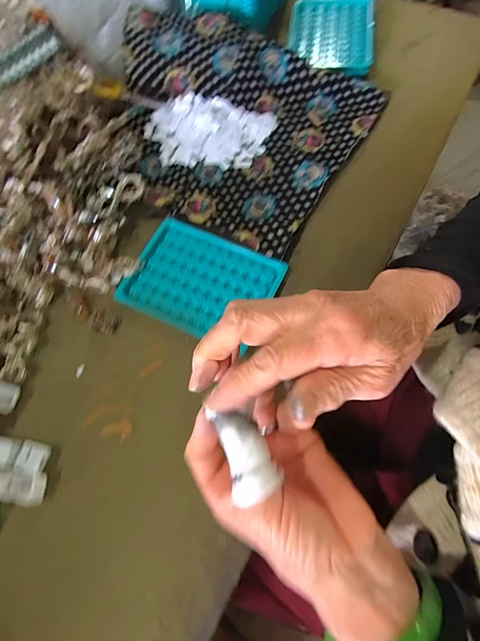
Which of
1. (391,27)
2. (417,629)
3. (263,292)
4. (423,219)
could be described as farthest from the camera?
(423,219)

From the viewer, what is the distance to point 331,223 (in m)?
0.32

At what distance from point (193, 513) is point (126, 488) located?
54 mm

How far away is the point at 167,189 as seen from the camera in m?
0.35

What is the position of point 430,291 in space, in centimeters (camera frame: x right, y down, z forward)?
(12.1, -1.9, 21.8)

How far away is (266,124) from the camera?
37.9 cm

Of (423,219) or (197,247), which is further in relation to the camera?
(423,219)

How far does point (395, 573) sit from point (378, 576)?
0.01m

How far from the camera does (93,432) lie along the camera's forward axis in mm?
273

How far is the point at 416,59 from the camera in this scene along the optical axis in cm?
42.5

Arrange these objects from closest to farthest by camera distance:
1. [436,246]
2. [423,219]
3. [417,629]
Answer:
[417,629] → [436,246] → [423,219]

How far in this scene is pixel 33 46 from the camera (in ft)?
1.12

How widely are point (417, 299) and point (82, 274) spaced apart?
272 millimetres

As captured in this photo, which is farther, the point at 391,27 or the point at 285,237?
the point at 391,27

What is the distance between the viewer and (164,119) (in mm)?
386

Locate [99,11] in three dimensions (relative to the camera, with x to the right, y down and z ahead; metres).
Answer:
(-0.167, -0.367, 0.409)

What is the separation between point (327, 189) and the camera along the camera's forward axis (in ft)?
1.11

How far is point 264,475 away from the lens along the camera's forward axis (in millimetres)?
180

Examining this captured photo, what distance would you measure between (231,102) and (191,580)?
1.457 feet

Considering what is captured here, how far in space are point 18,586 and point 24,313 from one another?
206 millimetres

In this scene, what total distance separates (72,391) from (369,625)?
0.836 ft

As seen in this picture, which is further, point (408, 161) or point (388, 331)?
point (408, 161)

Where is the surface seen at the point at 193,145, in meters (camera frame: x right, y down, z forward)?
(-0.050, -0.189, 0.371)
